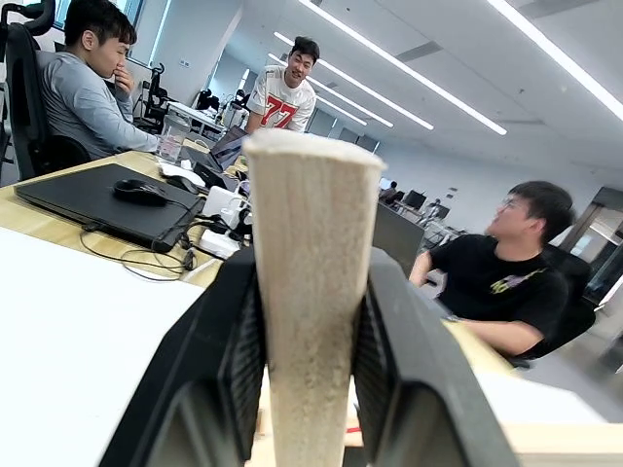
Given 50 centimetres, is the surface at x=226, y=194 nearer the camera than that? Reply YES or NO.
NO.
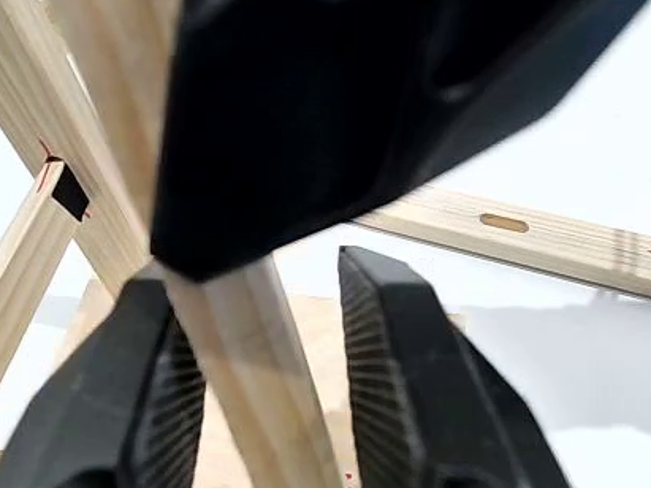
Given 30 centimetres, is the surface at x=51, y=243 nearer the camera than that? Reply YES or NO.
YES.
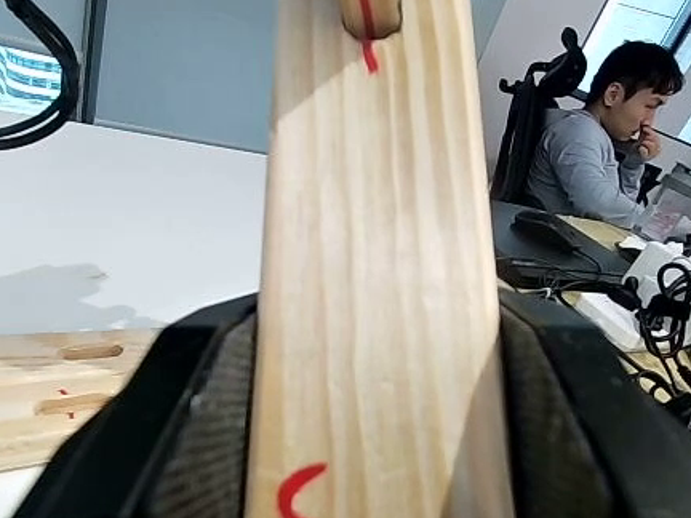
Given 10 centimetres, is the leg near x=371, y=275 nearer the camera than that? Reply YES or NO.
YES.
